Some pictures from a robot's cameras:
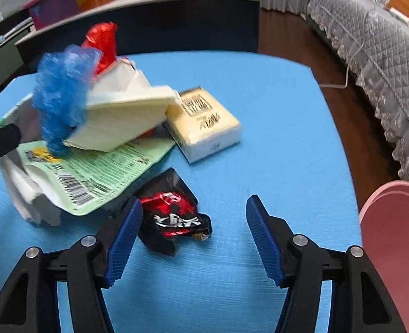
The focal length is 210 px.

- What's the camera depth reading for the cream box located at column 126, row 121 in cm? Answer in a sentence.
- The depth is 15.0 cm.
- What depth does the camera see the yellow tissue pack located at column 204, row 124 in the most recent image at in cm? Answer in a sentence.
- It's 16.8 cm away.
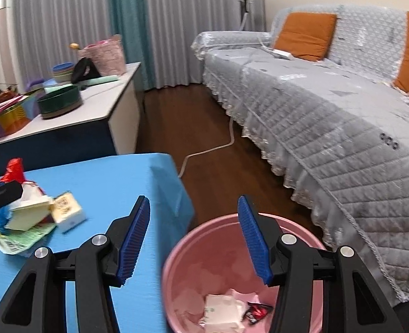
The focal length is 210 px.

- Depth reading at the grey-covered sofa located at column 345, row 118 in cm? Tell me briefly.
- Depth: 37.9 cm.
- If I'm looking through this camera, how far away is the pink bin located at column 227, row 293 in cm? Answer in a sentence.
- It's about 45.6 cm away.
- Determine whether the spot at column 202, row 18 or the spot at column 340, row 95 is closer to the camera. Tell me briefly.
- Going with the spot at column 340, row 95.
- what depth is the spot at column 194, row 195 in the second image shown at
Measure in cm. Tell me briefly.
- 79.8 cm or so.
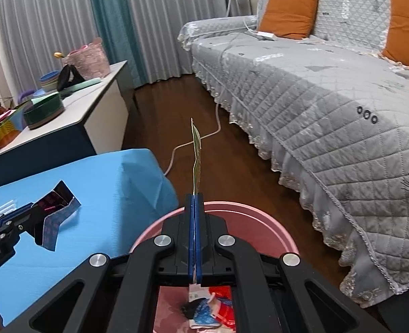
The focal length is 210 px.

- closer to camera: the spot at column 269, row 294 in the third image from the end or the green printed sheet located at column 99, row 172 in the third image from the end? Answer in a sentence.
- The nearer one is the spot at column 269, row 294 in the third image from the end.
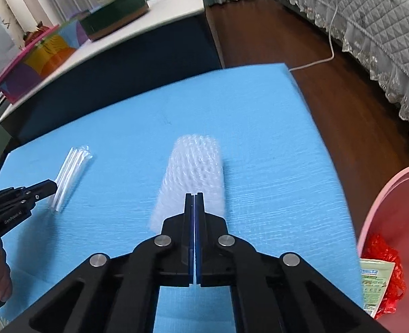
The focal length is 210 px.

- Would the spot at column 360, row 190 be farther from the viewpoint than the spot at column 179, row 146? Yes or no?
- Yes.
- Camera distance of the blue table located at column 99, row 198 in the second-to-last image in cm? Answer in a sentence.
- Its depth is about 34.0 cm.
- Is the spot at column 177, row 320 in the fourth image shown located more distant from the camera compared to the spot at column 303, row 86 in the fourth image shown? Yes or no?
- No.
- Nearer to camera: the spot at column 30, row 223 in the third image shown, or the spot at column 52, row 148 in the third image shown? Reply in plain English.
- Should be the spot at column 30, row 223 in the third image shown.
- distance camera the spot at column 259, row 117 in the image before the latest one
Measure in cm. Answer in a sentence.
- I'd say 68.7 cm.
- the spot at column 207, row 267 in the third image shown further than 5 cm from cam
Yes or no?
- Yes.
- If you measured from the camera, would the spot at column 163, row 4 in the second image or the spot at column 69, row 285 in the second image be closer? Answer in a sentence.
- The spot at column 69, row 285 in the second image is in front.
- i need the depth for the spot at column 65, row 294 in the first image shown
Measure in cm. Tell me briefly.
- Roughly 11.2 cm.
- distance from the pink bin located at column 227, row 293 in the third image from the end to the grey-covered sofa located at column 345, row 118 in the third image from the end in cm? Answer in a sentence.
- I'd say 50.4 cm.
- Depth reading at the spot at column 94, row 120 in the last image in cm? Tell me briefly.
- 30.9 cm or so.
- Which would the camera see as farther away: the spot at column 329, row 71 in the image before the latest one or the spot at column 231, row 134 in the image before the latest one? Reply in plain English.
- The spot at column 231, row 134 in the image before the latest one.
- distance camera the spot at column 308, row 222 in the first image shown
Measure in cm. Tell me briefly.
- Looks like 14.2 cm.
